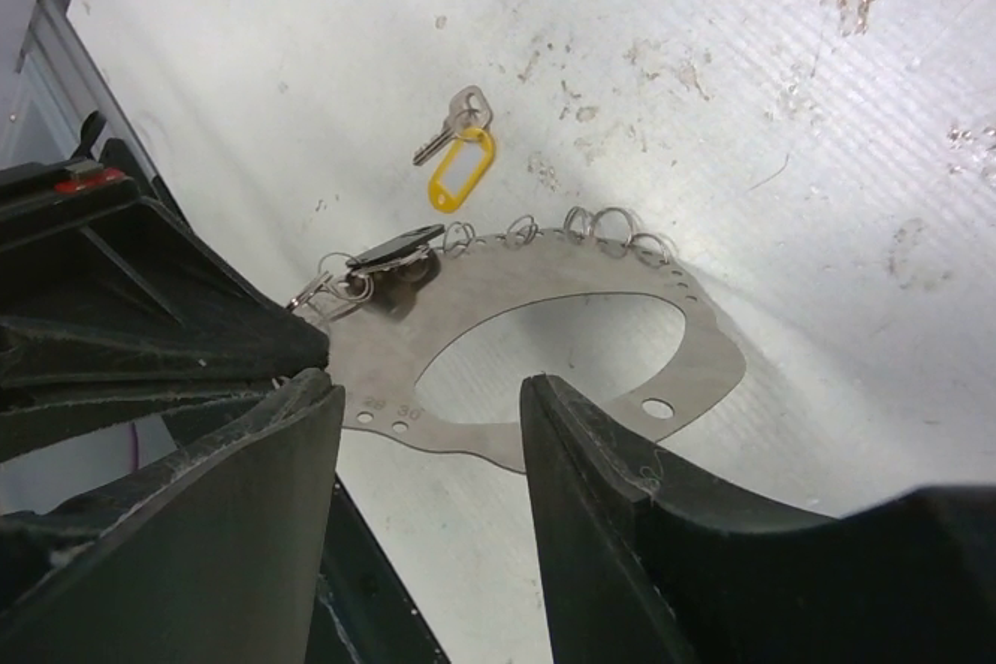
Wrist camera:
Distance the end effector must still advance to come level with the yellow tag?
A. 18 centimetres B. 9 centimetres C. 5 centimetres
A
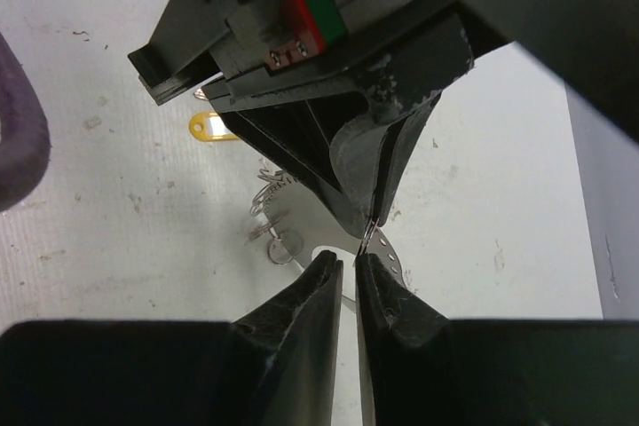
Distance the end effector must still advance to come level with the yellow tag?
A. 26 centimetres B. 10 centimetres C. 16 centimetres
C
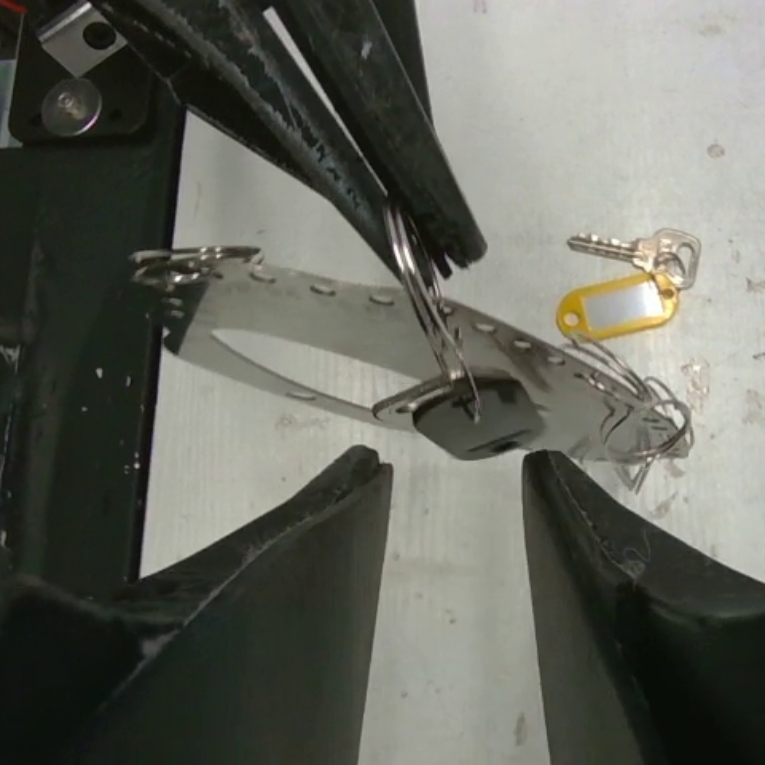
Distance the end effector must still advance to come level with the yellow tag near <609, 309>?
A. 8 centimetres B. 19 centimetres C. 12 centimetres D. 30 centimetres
C
